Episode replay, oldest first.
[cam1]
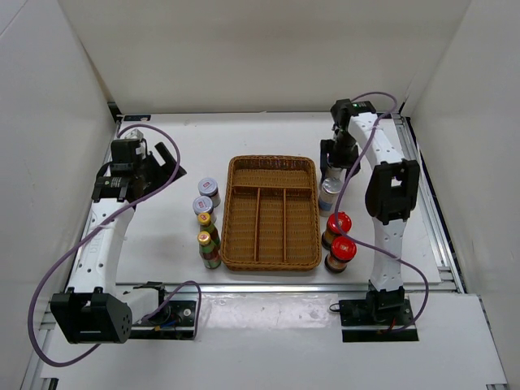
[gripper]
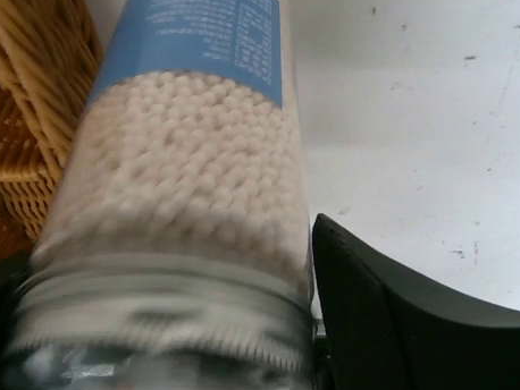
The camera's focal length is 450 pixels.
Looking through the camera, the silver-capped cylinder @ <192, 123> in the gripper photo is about 97 millimeters away.
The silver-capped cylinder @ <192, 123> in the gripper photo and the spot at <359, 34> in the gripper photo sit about 123 millimeters from each other.
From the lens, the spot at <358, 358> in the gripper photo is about 102 millimeters away.
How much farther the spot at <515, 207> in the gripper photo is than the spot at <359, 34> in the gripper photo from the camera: 100 millimeters.
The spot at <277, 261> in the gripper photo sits 89 millimeters from the camera.
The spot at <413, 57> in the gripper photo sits 201 millimeters from the camera.
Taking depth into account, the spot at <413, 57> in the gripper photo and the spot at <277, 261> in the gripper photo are 150 millimeters apart.
